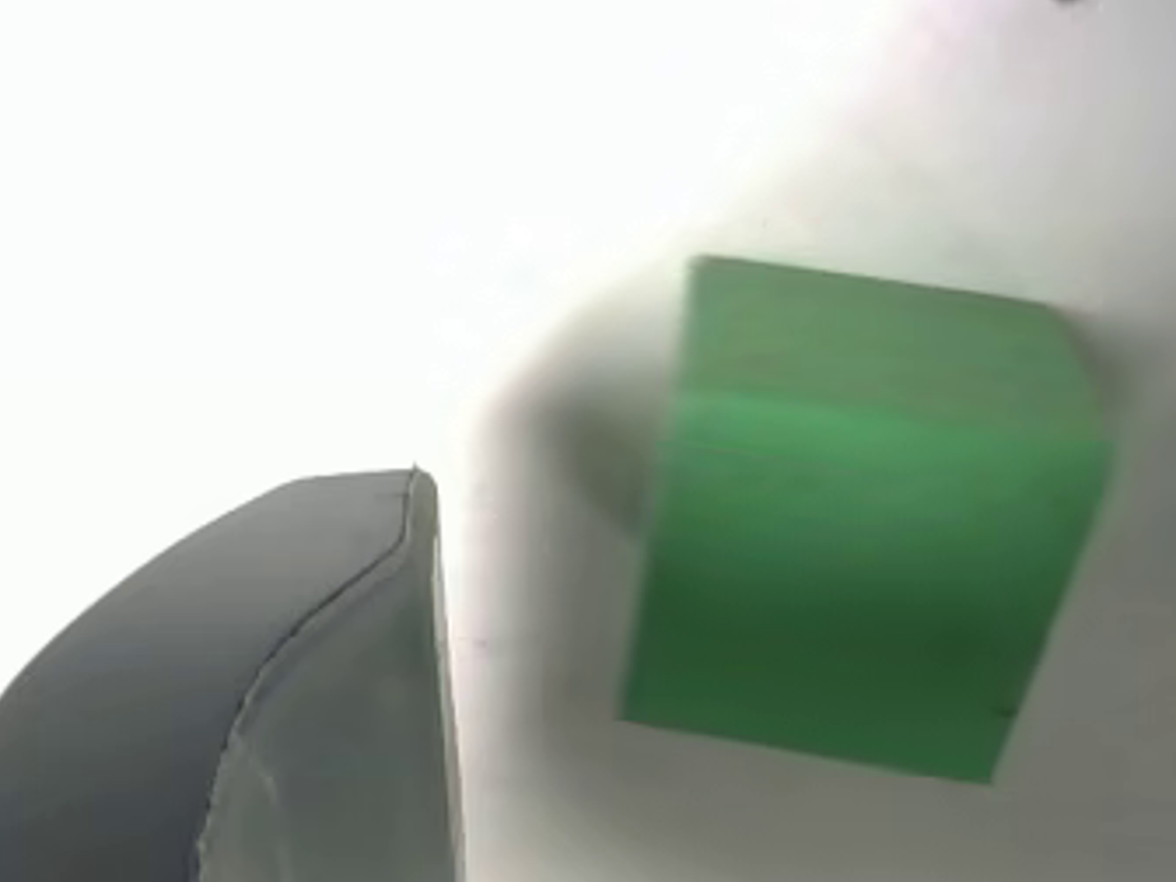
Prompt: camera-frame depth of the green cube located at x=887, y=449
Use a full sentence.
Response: From the lens, the green cube located at x=887, y=449 is about 5.0 in away.

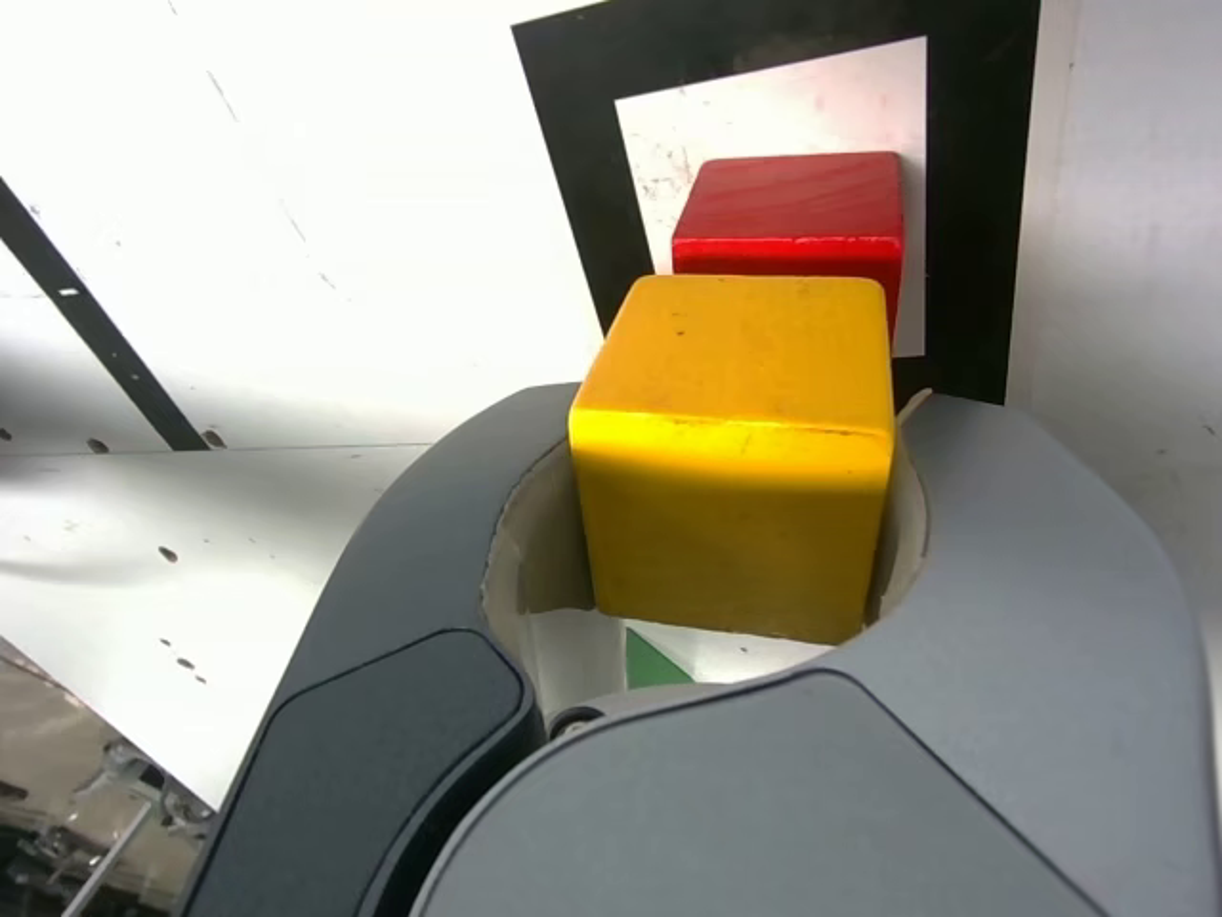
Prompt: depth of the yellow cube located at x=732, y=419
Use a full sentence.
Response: From the lens, the yellow cube located at x=732, y=419 is about 3.5 in away.

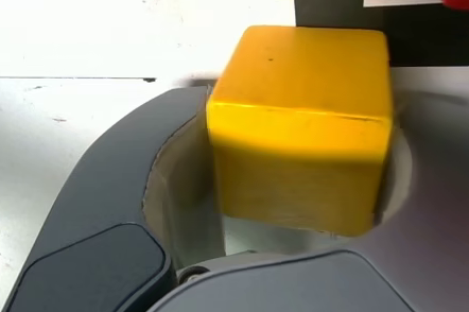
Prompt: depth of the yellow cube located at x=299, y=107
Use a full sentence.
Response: From the lens, the yellow cube located at x=299, y=107 is about 3.5 in away.

